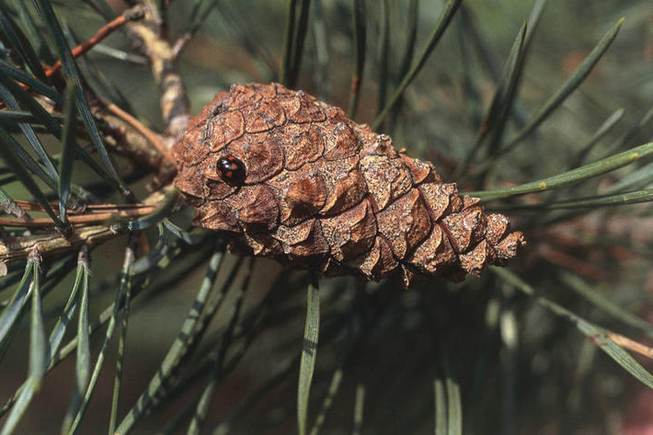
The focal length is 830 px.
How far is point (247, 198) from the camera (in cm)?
10.9
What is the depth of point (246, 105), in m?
0.11
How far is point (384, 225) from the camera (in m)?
0.11
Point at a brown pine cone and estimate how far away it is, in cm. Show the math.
Pixel: (327, 191)
Endpoints: (181, 139), (509, 257)
Apparent size = sqrt((509 - 181)^2 + (257 - 139)^2) = 349 px
True size: about 4.6 cm
Distance from the camera = focal length * true size / apparent size = 830 * 4.6 / 349 = 10.9 cm
